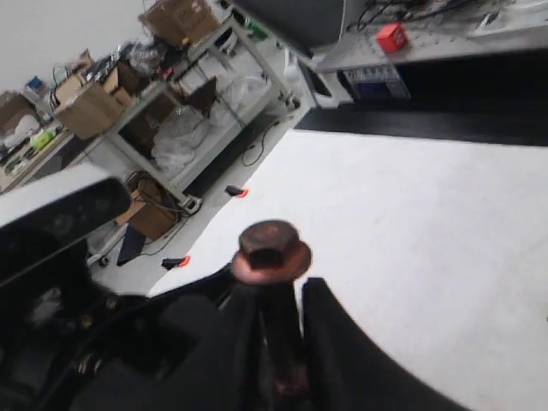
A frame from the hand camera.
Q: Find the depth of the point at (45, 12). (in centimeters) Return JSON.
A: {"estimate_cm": 278.4}
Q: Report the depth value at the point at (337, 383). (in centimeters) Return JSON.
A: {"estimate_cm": 7.1}
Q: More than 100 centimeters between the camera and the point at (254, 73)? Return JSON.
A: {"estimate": true}
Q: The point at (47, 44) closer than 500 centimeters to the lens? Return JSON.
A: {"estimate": true}
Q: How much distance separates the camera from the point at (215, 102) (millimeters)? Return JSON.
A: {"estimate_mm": 2285}
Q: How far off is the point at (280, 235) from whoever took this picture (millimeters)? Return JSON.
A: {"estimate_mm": 97}
